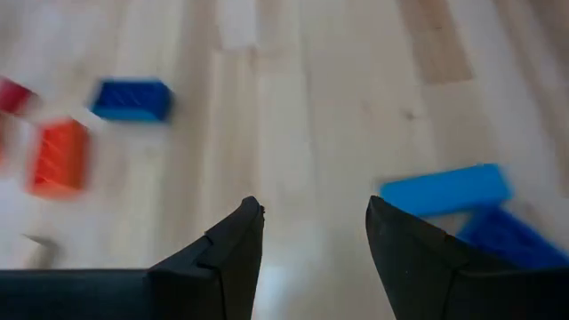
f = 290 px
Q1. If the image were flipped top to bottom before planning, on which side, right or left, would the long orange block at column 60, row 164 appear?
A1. left

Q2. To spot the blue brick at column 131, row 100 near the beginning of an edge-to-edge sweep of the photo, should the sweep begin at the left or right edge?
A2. left

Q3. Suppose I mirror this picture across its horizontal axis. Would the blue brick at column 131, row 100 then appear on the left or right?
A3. left

